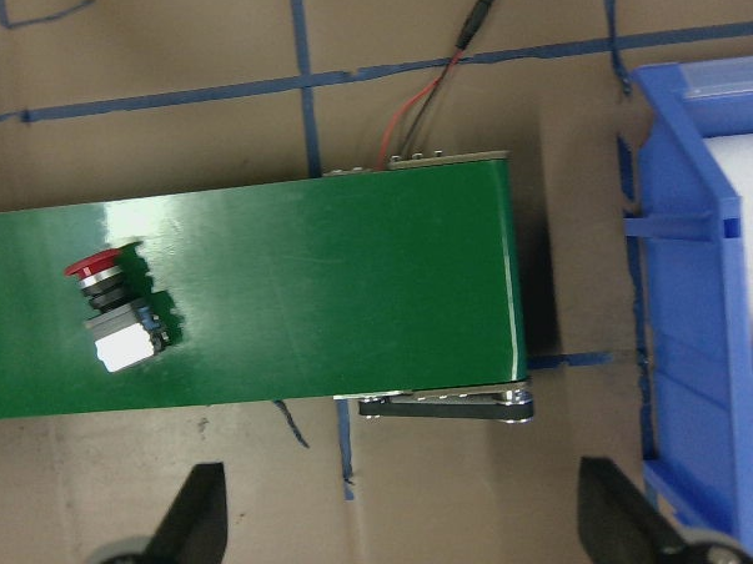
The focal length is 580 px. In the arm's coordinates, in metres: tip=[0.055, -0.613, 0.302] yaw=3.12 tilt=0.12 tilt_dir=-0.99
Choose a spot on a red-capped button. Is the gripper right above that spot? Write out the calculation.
Red-capped button: pixel (101, 261)
Spot straight below the gripper: (401, 350)
Gap right in the picture ≈ -0.201 m
Gap up in the picture ≈ 0.066 m
Picture right, in the arm's axes = (cos(yaw), sin(yaw)) = (cos(3.12), sin(3.12)) = (-1.000, 0.022)
Picture up, in the arm's axes = (-sin(yaw), cos(yaw)) = (-0.022, -1.000)
Move = gap right × picture right + gap up × picture up = -0.201 × (-1.000, 0.022) + 0.066 × (-0.022, -1.000) = (0.200, -0.070) m
New position = tip + move = (0.055, -0.613) + (0.200, -0.070) = (0.255, -0.683) m
Distance to move = √(0.200² + (-0.070)²) = 0.212 m
Lined up (within 0.02 m)? 0.212 ≥ 0.02, so no
